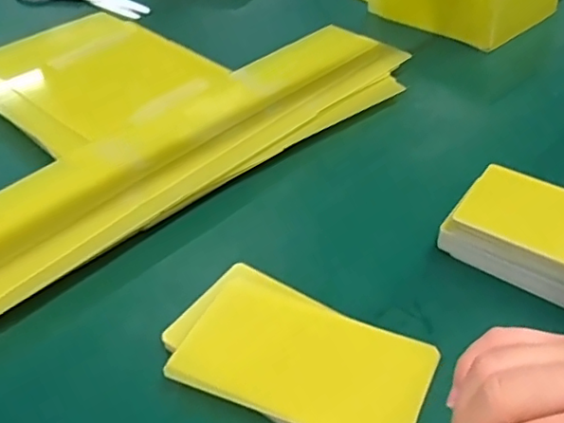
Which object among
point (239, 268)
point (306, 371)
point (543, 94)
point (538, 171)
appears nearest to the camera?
point (306, 371)

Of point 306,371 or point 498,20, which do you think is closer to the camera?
point 306,371

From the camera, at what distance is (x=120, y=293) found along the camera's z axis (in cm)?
39.8

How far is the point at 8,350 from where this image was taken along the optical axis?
1.240 feet

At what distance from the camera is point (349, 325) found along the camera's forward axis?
1.102 feet

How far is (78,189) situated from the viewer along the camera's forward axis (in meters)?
0.434

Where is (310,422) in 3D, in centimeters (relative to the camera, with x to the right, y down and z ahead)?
(1.6, 10.7, 30.0)

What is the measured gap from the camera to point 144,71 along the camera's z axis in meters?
0.539

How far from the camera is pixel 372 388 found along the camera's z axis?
1.008ft

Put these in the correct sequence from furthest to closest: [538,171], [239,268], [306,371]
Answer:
1. [538,171]
2. [239,268]
3. [306,371]

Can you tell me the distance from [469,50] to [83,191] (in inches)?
16.07

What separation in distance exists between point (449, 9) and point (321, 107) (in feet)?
0.732

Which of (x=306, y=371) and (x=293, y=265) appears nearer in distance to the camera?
(x=306, y=371)

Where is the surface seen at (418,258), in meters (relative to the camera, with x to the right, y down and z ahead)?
(0.095, 0.032, 0.391)

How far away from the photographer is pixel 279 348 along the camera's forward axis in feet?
1.089

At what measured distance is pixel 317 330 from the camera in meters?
0.338

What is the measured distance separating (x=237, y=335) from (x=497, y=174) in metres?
0.204

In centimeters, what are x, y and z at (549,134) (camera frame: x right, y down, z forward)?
(24.2, -7.0, 49.4)

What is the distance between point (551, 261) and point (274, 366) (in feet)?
0.572

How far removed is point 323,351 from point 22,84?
37.6 cm

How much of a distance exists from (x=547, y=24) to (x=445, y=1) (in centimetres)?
13.4

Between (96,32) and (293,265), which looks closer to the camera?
(293,265)

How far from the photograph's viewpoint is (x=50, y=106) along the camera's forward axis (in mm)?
515
